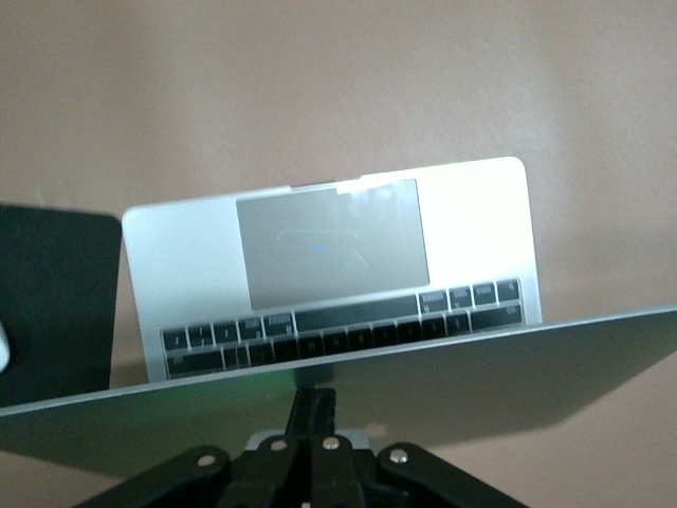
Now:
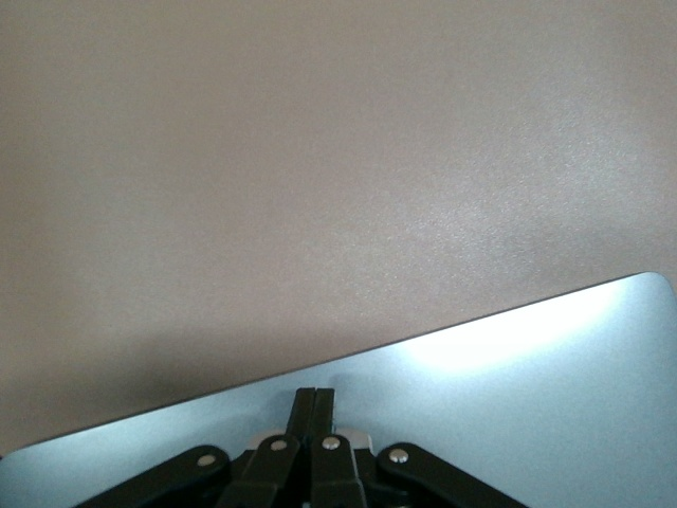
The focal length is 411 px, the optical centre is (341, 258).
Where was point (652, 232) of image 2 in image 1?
[525, 134]
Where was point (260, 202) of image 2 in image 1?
[286, 80]
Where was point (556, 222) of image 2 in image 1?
[468, 119]
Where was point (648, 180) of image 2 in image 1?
[530, 101]
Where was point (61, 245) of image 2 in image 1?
[158, 89]
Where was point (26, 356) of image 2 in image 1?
[134, 156]
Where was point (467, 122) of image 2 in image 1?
[423, 46]
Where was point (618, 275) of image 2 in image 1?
[499, 157]
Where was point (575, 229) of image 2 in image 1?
[479, 125]
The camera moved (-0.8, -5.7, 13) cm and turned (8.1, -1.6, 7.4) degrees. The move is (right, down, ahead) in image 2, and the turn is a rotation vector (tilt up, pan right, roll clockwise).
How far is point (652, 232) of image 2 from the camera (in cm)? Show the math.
Same point in image 1: (525, 134)
Lens distortion: small
With the camera's turn undone = (525, 134) rotated by (-8.1, 1.6, -7.4) degrees = (519, 171)
Disparity in x = 519 - 652 = -133 px
Pixels from centre = 519 - 341 = 178 px
Depth = (focal length · move right - pixels from centre · move ahead) / disparity = (411 · (-0.8) - 178 · 13) / (-133) = (-328.8 - 2314) / (-133) = -2642.8 / (-133) = 19.9 cm
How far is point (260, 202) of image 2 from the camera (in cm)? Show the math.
Same point in image 1: (286, 80)
Lens distortion: small
With the camera's turn undone = (286, 80) rotated by (-8.1, 1.6, -7.4) degrees = (282, 153)
Disparity in y = 153 - 202 = -49 px
Pixels from centre = 153 - 258 = -105 px
Depth = (focal length · move down - pixels from centre · move ahead) / disparity = (411 · (-5.7) - (-105) · 13) / (-49) = (-2342.7 - (-1365)) / (-49) = -977.7 / (-49) = 20.0 cm
